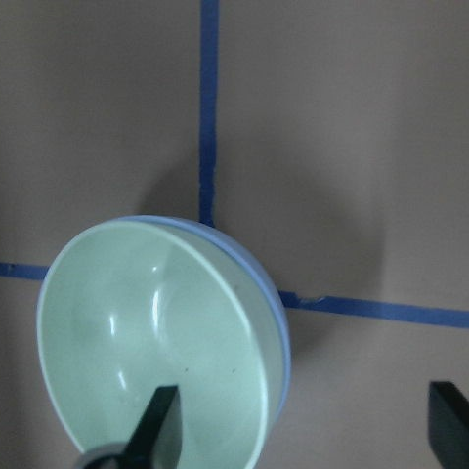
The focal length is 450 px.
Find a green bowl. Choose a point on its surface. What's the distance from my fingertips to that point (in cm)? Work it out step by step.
Where the fingertips would meet: pixel (302, 398), depth ≈ 16.0 cm
Green bowl: pixel (148, 307), depth ≈ 27.0 cm
Ahead = object depth - fingertip depth = 27.0 - 16.0 = 11.0 cm
Right of the fingertips ≈ -8.4 cm
Down from the fingertips ≈ -1.4 cm
Distance = sqrt(ahead^2 + right^2 + down^2) = sqrt(11.0^2 + (-8.4)^2 + (-1.4)^2) = 13.9 cm
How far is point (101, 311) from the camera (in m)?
0.26
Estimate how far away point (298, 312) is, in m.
0.26
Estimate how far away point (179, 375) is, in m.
0.27
